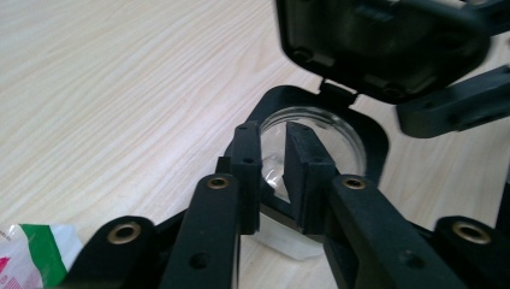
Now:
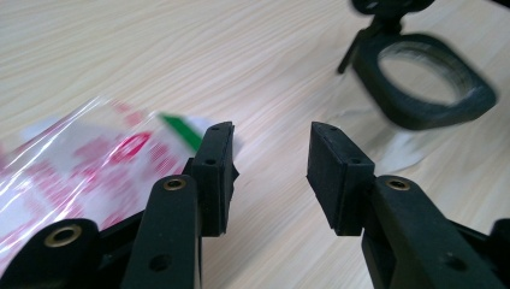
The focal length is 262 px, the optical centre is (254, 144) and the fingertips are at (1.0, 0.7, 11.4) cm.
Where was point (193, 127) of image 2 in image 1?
[56, 244]
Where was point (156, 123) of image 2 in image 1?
[16, 242]
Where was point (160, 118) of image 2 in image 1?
[21, 234]
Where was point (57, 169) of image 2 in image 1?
out of view
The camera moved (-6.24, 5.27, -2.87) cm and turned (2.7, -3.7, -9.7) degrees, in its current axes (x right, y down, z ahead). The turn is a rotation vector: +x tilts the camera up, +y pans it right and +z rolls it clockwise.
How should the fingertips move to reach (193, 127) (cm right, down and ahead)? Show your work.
In image 1: (56, 244)
Lens distortion: small
Corrected for the turn = (56, 244) rotated by (-2.7, 3.7, 9.7) degrees = (64, 221)
Parallax in x = 64 − 193 = -129 px
Pixels from centre = 64 − 254 = -190 px
Depth = (focal length × move right − pixels from centre × move ahead) ÷ parallax = (262 × (-6.24) − (-190) × (-2.87)) ÷ (-129) = (-1634.88 − 545.3) ÷ (-129) = -2180.18 ÷ (-129) = 16.9 cm
Right of the camera = (x − centre x) × depth ÷ focal length = (193 − 254) × 16.9 ÷ 262 = -3.9 cm
Down from the camera = (y − centre y) × depth ÷ focal length = (127 − 144) × 16.9 ÷ 262 = -1.1 cm
From the fingertips = (right, down, depth) − fingertips = (-3.9, -1.1, 16.9) − (1.0, 0.7, 11.4) = (-4.9, -1.8, 5.5) cm
If I closed now, would that point be between the fingertips? no
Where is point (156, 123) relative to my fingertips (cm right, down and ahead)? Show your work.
In image 1: (16, 242)
Lens distortion: small
Corrected for the turn = (16, 242) rotated by (-2.7, 3.7, 9.7) degrees = (29, 212)
Parallax in x = 29 − 156 = -127 px
Pixels from centre = 29 − 254 = -225 px
Depth = (focal length × move right − pixels from centre × move ahead) ÷ parallax = (262 × (-6.24) − (-225) × (-2.87)) ÷ (-127) = (-1634.88 − 645.75) ÷ (-127) = -2280.63 ÷ (-127) = 18.0 cm
Right of the camera = (x − centre x) × depth ÷ focal length = (156 − 254) × 18.0 ÷ 262 = -6.7 cm
Down from the camera = (y − centre y) × depth ÷ focal length = (123 − 144) × 18.0 ÷ 262 = -1.4 cm
From the fingertips = (right, down, depth) − fingertips = (-6.7, -1.4, 18.0) − (1.0, 0.7, 11.4) = (-7.7, -2.1, 6.6) cm
If I closed now, would that point be between the fingertips? no
